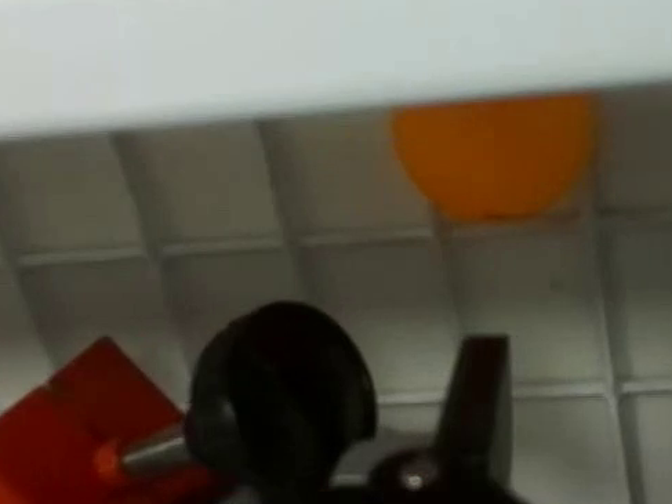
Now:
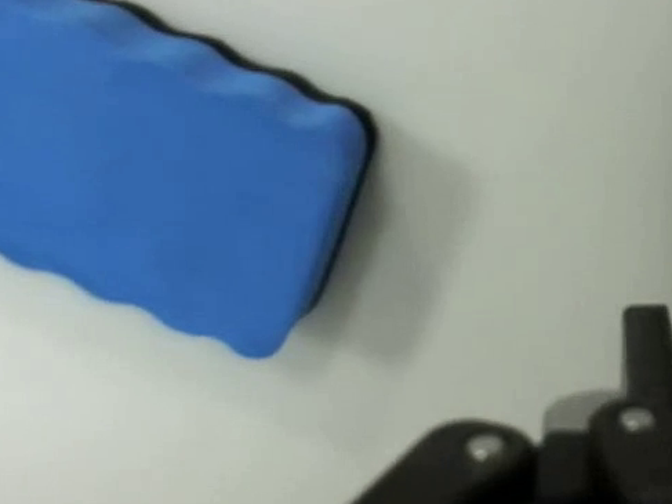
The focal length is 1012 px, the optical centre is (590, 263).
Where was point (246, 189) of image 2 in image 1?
out of view
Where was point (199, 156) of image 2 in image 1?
out of view
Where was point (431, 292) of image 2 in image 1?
out of view
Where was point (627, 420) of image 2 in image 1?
on the gripper
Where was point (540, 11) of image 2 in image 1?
out of view
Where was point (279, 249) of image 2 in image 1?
out of view
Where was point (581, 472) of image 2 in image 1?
on the gripper
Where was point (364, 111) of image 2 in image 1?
out of view
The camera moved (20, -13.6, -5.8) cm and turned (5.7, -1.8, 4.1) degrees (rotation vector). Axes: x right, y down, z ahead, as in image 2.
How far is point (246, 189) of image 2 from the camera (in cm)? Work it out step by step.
In image 1: out of view, so can't triangulate
Estimated depth ~ 19.1 cm
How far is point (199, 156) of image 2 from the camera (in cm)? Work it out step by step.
In image 1: out of view, so can't triangulate
Estimated depth ~ 18.9 cm
